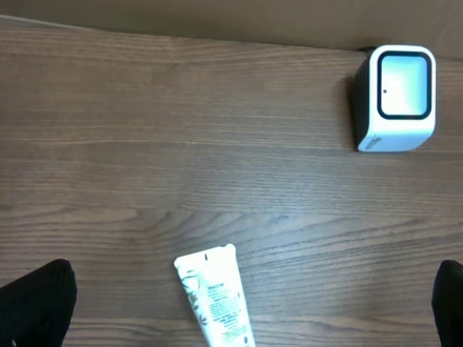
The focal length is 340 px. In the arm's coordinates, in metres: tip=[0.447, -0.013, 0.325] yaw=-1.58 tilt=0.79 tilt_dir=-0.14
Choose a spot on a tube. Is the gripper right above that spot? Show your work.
Tube: at (208, 272)
Where the gripper would land: (213, 275)
Offset right in the image: about -0.006 m
Offset up in the image: about 0.003 m
Image right, in the arm's axes = (cos(yaw), sin(yaw)) = (cos(-1.58), sin(-1.58)) = (-0.009, -1.000)
Image up, in the arm's axes = (-sin(yaw), cos(yaw)) = (1.000, -0.009)
Move = offset right * image right + offset up * image up = -0.006 * (-0.009, -1.000) + 0.003 * (1.000, -0.009) = (0.003, 0.006) m
New position = tip + move = (0.447, -0.013) + (0.003, 0.006) = (0.450, -0.007) m
Length of the move = sqrt(0.003^2 + 0.006^2) = 0.007 m
Lined up (within 0.02 m)? 0.007 < 0.02, so yes
